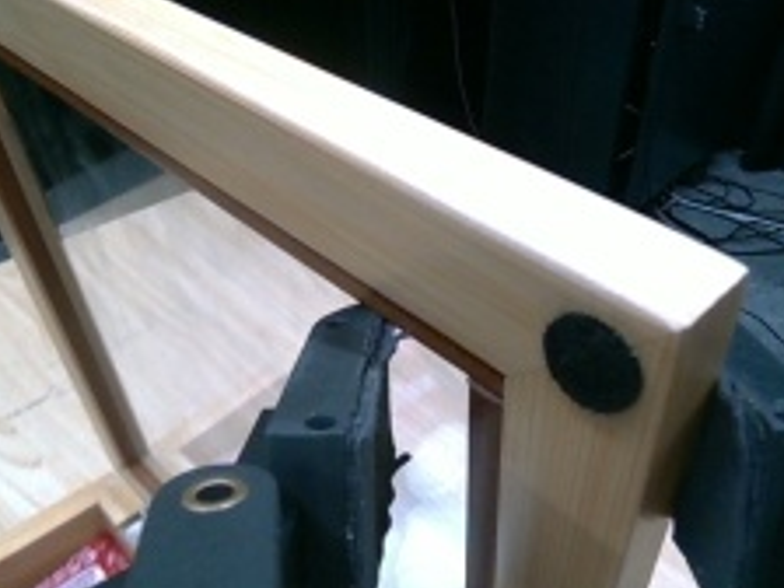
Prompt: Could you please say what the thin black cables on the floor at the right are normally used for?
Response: Cables like these are normally used to carry electrical power or signals between devices.

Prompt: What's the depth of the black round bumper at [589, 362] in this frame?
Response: About 72 millimeters.

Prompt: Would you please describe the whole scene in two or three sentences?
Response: A light wooden frame with a clear panel runs diagonally across the picture, and dark gripper fingers sit on either side of its corner. A pale wood-grain surface and part of something red are visible at the left and lower left. The background is dark, with some loose cables on the floor at the right.

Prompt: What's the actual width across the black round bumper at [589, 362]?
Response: About 11 millimeters.

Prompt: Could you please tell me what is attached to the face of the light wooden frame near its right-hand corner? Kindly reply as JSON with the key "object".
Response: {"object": "round black pad"}

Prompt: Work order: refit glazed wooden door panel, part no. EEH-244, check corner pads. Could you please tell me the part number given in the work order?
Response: EEH-244

